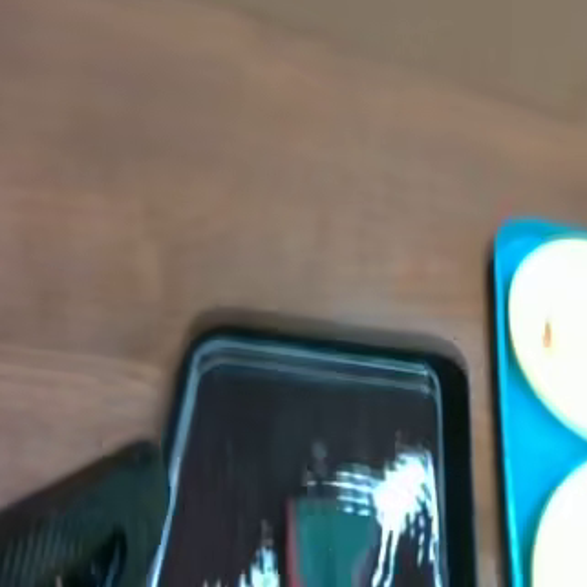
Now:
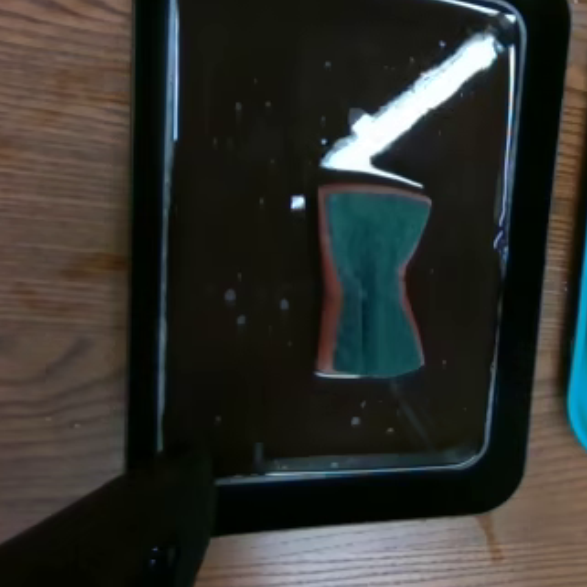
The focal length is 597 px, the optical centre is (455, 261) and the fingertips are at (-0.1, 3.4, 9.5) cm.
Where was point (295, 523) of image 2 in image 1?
out of view
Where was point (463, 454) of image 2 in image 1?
out of view
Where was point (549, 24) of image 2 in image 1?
[455, 376]
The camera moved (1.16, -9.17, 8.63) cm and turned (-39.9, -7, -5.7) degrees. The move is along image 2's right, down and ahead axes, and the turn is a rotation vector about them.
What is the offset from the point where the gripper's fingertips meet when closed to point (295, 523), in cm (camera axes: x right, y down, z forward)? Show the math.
Same point in image 1: out of view, so can't triangulate
Estimated depth ~ 30.1 cm
Right of the camera ~ -8.2 cm
Down from the camera ~ 13.4 cm
Offset = (right, down, depth) - fingertips = (-8.2, 13.4, 30.1) - (-0.1, 3.4, 9.5) = (-8.1, 10.0, 20.6) cm
Between the fingers? no
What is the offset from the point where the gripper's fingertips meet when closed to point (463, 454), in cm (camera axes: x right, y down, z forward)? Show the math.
Same point in image 1: out of view, so can't triangulate
Estimated depth ~ 33.7 cm
Right of the camera = (x - centre x) * depth / focal length = (463 - 455) * 33.7 / 597 = 0.5 cm
Down from the camera = (y - centre y) * depth / focal length = (454 - 261) * 33.7 / 597 = 10.9 cm
Offset = (right, down, depth) - fingertips = (0.5, 10.9, 33.7) - (-0.1, 3.4, 9.5) = (0.6, 7.5, 24.2) cm
Between the fingers? no
